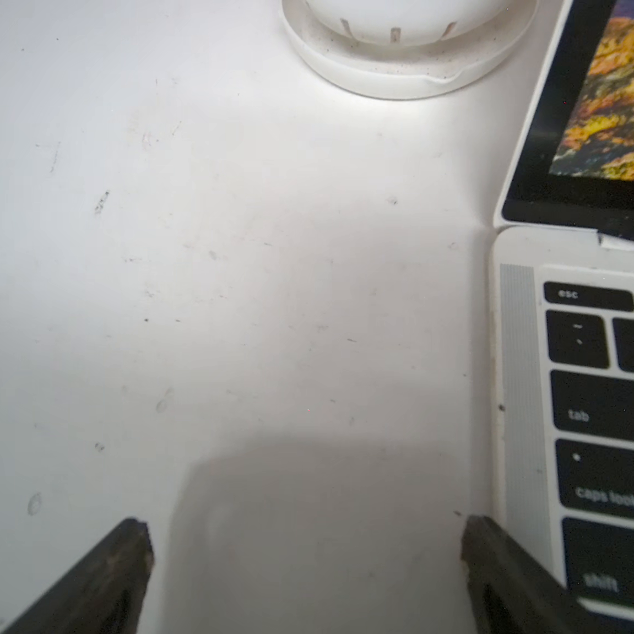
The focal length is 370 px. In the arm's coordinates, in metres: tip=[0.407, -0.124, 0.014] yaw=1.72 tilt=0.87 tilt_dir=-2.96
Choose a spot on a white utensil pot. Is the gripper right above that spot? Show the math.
White utensil pot: pixel (404, 51)
Spot straight below the gripper: (309, 531)
Offset right in the picture ≈ 0.040 m
Offset up in the picture ≈ 0.166 m
Picture right, in the arm's axes = (cos(yaw), sin(yaw)) = (cos(1.72), sin(1.72)) = (-0.149, 0.989)
Picture up, in the arm's axes = (-sin(yaw), cos(yaw)) = (-0.989, -0.149)
Move = offset right × picture right + offset up × picture up = 0.040 × (-0.149, 0.989) + 0.166 × (-0.989, -0.149) = (-0.170, 0.015) m
Goal = tip + move = (0.407, -0.124) + (-0.170, 0.015) = (0.237, -0.109) m
Length of the move = √((-0.170)² + 0.015²) = 0.171 m
Lined up (within 0.02 m)? 0.171 ≥ 0.02, so no
